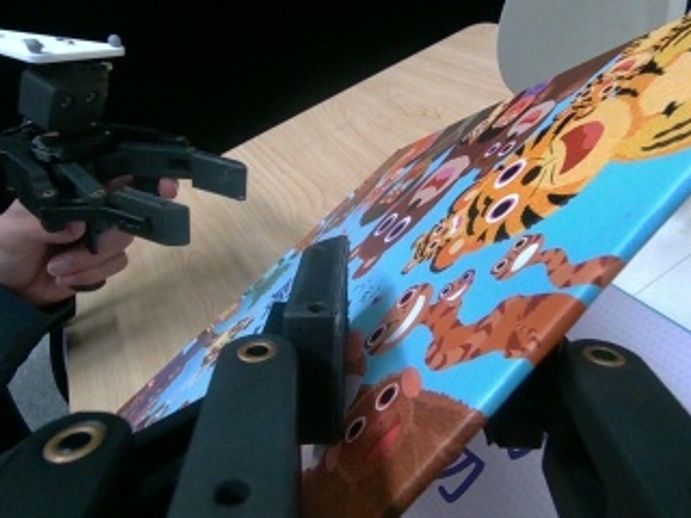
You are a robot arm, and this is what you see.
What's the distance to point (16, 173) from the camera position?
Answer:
around 25.8 cm
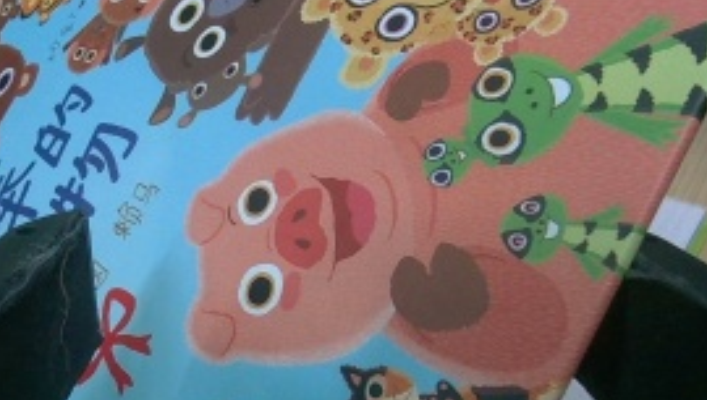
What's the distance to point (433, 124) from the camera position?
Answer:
around 9.5 cm
